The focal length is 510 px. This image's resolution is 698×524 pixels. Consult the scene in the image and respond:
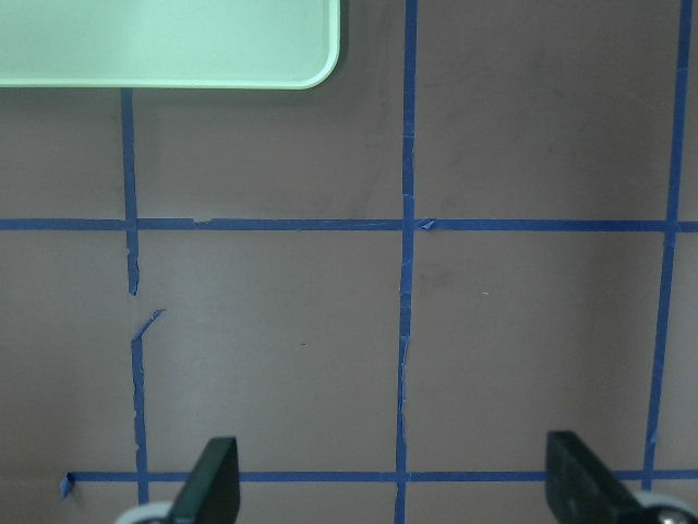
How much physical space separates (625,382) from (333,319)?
0.276 m

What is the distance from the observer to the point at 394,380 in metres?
0.462

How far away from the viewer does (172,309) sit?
1.475 feet

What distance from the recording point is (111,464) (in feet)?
1.534

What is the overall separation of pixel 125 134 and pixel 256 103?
114 mm

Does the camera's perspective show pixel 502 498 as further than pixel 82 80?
Yes

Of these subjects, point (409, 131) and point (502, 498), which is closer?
point (409, 131)

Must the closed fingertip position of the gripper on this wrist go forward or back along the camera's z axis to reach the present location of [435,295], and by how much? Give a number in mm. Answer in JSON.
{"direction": "forward", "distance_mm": 292}

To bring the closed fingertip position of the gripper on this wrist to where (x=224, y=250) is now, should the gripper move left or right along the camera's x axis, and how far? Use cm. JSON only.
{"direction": "left", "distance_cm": 12.3}

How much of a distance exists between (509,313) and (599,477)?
0.348 meters

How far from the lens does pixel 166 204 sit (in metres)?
0.437

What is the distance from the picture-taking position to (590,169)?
1.443 ft

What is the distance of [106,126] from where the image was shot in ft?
1.402

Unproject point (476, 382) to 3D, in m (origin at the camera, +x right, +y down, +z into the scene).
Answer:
(0.115, 0.109, 0.464)

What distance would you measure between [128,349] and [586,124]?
0.448 metres

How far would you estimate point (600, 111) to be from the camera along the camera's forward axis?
0.433 m

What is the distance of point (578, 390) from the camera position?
46.7cm

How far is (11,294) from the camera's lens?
44.5 cm

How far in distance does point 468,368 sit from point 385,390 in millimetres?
78

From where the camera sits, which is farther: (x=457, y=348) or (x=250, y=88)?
(x=457, y=348)

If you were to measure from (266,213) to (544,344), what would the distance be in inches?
10.88

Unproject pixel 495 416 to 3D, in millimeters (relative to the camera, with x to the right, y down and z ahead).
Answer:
(134, 141, 469)

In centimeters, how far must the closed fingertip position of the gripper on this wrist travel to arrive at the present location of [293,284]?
29.8

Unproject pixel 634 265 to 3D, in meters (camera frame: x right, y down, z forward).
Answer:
(0.254, 0.002, 0.452)

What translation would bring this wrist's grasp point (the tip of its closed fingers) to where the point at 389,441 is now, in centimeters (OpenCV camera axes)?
(2.4, 10.7, 31.0)
